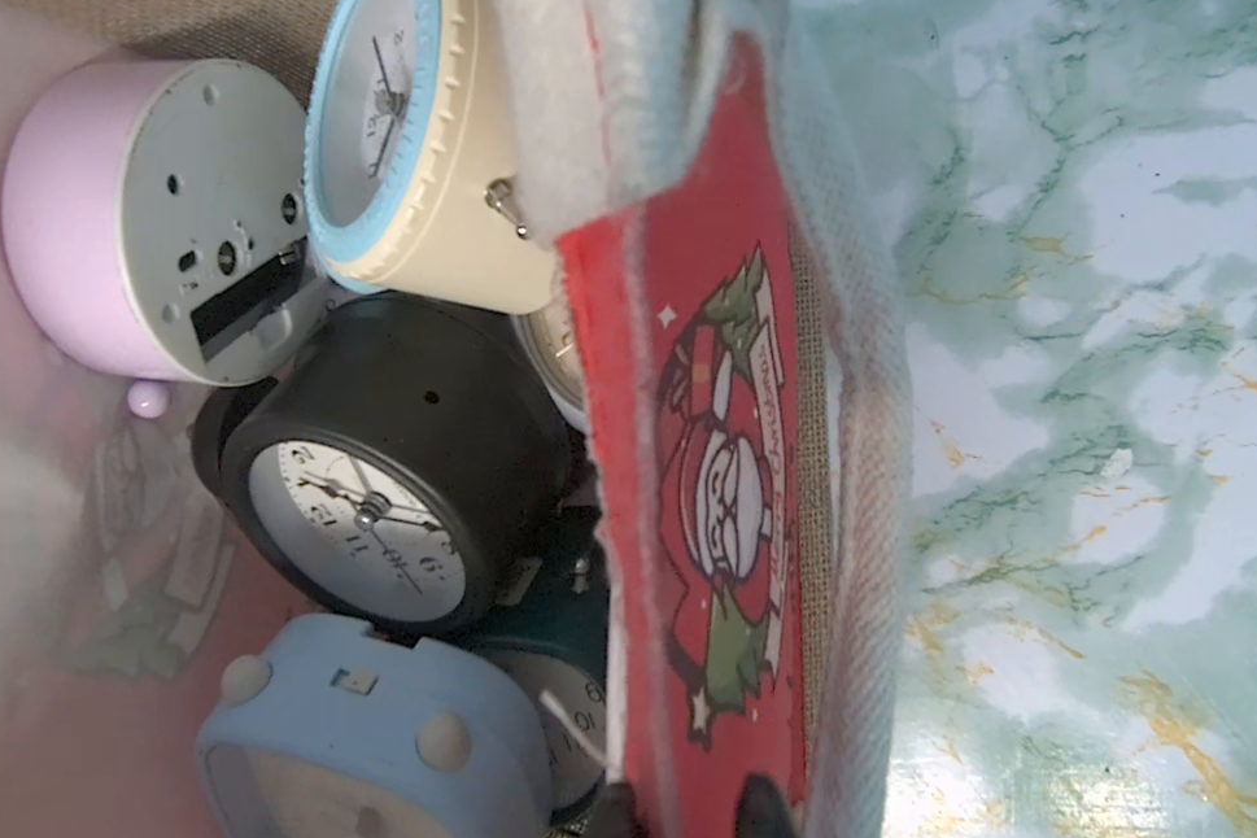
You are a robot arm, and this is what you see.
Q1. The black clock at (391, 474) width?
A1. About 9.2 centimeters.

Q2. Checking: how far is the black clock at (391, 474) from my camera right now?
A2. About 22.3 centimeters.

